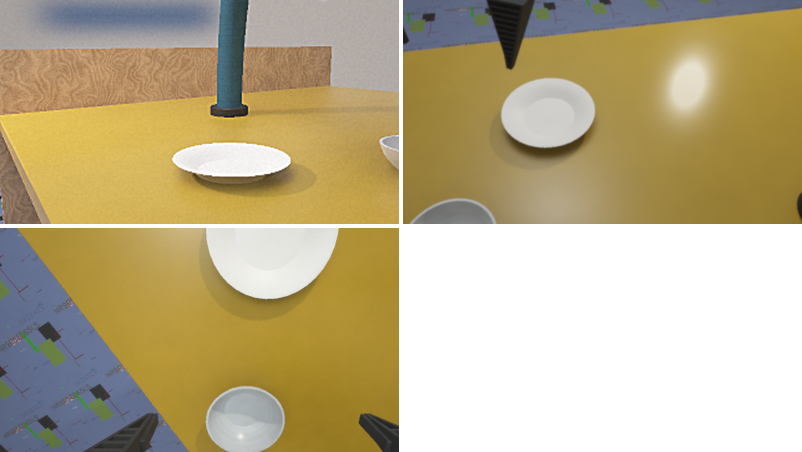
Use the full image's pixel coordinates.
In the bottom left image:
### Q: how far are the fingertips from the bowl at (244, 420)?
24.6cm

